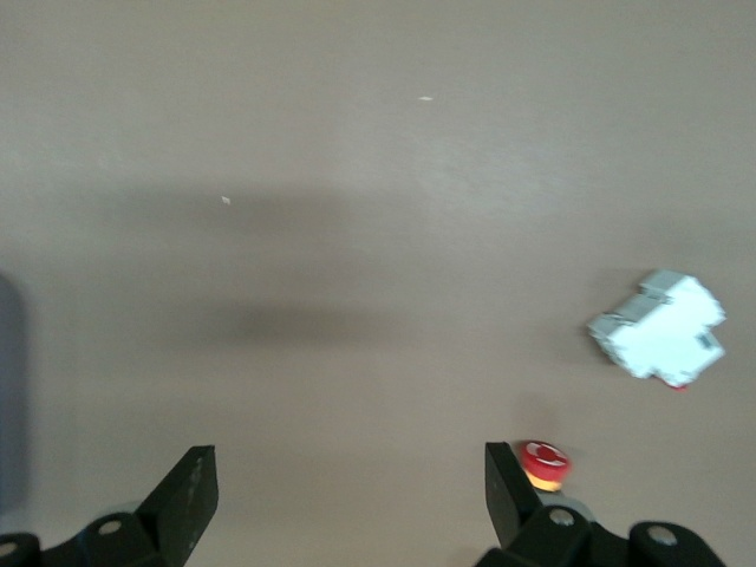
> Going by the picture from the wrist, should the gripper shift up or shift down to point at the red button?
down
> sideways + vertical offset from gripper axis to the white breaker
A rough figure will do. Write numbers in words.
eight inches to the right; zero inches up
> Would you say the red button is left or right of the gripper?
right
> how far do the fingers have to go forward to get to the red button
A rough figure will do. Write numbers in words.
seven inches
